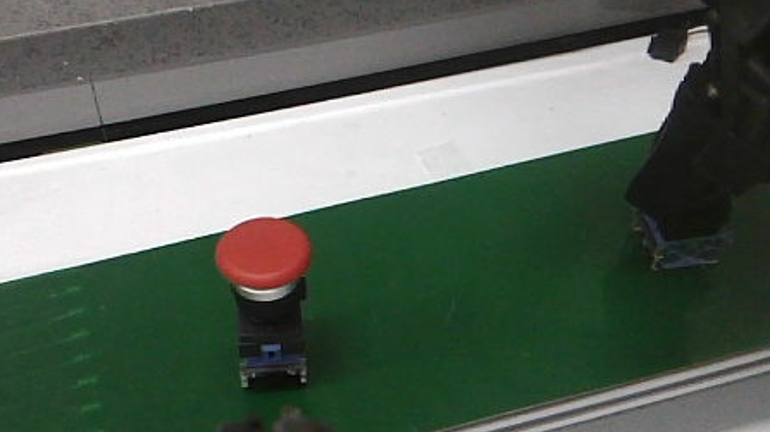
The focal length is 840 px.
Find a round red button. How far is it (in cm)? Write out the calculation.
Location: (262, 253)
Endpoints: (216, 253), (310, 253)
Apparent size = 310 - 216 = 94 px
Real size ~ 3.7 cm
Distance = focal length * real size / apparent size = 840 * 3.7 / 94 = 33.1 cm
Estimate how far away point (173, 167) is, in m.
0.590
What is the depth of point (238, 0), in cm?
55.0
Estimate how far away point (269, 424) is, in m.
0.366
